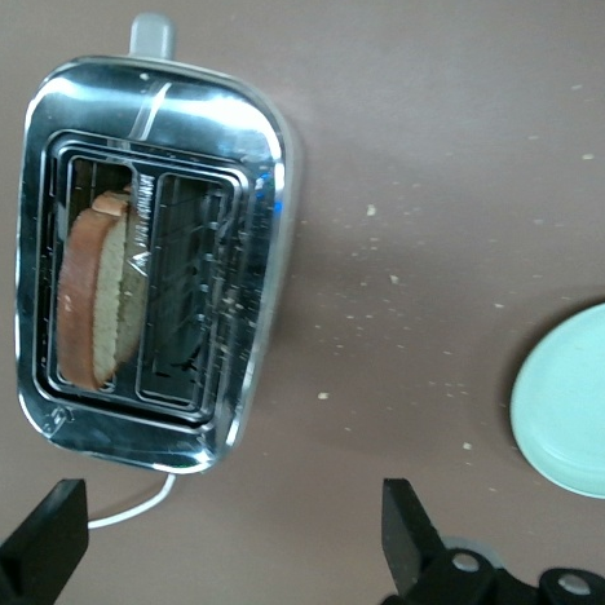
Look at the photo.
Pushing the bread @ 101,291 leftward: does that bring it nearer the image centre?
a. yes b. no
b. no
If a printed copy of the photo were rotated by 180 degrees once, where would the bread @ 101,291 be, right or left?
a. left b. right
b. right
